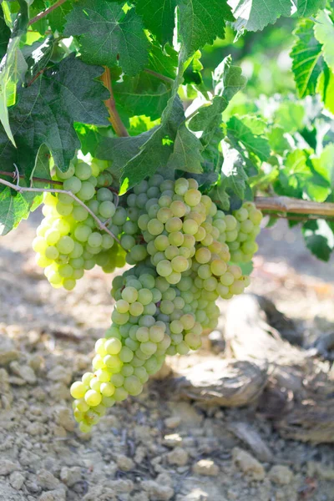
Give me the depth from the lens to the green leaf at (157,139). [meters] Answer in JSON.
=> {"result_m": 0.827}
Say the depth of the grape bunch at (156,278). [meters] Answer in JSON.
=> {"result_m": 0.857}
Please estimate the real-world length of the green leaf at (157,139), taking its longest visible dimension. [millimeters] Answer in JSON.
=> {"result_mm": 139}
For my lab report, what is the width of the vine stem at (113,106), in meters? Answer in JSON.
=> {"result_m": 0.007}
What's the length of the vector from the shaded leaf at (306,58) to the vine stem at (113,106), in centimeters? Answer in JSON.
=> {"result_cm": 24.6}
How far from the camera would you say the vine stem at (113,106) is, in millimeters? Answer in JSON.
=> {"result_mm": 877}
